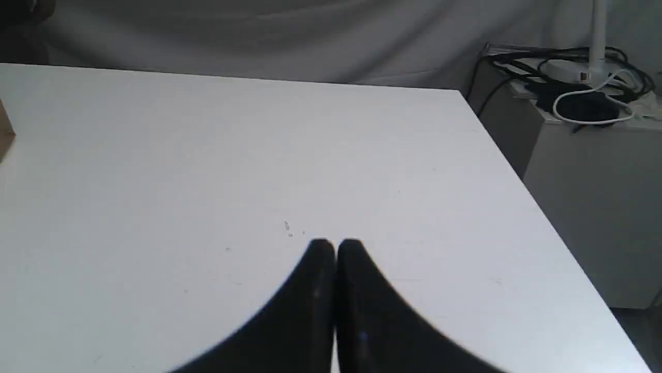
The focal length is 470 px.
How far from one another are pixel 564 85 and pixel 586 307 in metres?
0.57

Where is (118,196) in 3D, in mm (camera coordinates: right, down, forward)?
(-171, 27, 374)

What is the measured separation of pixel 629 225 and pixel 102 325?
892 millimetres

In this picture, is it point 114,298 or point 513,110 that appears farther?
point 513,110

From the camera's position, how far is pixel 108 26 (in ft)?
2.45

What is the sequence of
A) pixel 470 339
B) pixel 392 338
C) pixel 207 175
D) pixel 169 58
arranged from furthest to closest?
1. pixel 169 58
2. pixel 207 175
3. pixel 470 339
4. pixel 392 338

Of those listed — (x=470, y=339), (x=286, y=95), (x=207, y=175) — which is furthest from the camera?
(x=286, y=95)

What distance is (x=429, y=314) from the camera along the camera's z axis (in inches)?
11.94

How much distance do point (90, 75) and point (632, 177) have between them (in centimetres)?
84.1

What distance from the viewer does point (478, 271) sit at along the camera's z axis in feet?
1.12

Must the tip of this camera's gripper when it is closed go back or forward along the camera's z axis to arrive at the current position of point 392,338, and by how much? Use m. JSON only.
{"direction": "back", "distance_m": 0.050}

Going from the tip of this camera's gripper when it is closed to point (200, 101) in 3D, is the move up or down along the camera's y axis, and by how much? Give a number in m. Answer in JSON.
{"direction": "up", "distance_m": 0.095}

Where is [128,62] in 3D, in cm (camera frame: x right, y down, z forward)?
(-34.3, -16.3, 78.3)

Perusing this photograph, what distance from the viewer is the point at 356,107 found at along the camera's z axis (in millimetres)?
550

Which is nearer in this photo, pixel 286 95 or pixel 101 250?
pixel 101 250

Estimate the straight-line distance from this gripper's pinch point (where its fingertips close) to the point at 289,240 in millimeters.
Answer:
232

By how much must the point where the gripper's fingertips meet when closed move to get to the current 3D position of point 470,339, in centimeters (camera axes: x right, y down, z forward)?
(8.3, 7.9, 16.9)

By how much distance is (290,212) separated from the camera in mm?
375

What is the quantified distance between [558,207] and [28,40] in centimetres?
91.3

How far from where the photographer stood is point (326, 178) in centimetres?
42.1

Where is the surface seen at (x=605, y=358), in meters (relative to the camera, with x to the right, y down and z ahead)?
(0.164, 0.120, 0.287)

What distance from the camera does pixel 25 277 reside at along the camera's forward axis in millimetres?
297

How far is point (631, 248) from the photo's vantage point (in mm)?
893

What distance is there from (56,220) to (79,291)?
0.08 metres

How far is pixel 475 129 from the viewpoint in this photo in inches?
20.76

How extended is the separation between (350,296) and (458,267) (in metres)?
0.27

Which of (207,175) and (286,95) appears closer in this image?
(207,175)
